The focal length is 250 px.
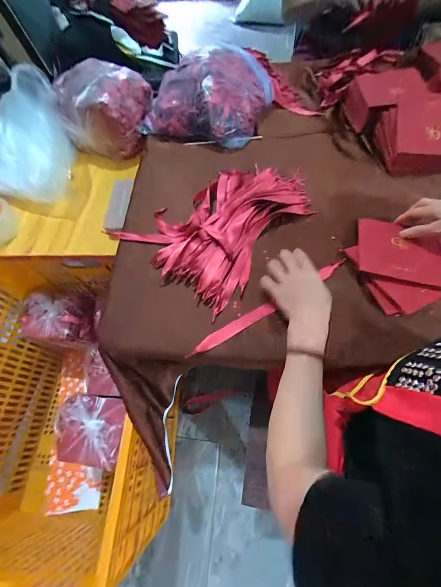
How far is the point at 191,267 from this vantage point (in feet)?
1.440

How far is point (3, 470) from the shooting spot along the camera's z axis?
709mm

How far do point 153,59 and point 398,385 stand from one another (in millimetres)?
1283

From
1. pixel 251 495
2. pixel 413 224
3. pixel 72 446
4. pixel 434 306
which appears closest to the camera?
pixel 434 306

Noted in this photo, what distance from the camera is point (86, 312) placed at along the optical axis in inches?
30.19

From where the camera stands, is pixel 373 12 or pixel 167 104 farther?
pixel 373 12

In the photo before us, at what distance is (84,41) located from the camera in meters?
1.037

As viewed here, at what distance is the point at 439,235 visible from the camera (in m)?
0.420

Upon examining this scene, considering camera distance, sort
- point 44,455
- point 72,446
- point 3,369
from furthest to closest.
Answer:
point 44,455, point 3,369, point 72,446

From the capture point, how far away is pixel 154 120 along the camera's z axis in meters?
0.645

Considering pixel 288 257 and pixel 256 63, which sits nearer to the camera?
pixel 288 257

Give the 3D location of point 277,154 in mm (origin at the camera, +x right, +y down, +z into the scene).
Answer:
(164, -400, 732)

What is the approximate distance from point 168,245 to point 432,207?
46.6 cm

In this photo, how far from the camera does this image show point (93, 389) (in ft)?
2.313

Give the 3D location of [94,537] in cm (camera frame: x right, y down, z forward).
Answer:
(-30.5, 59.4, 61.9)

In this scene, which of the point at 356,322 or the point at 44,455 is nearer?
the point at 356,322

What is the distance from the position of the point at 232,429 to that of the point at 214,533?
0.262m

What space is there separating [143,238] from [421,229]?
0.501 meters

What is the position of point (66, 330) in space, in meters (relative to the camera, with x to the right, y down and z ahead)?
(-0.437, 0.104, 0.724)

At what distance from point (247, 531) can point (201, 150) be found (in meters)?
1.050

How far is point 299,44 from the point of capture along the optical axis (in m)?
1.138

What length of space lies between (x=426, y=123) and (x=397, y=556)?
3.090 ft

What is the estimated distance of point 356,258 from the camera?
1.505 feet
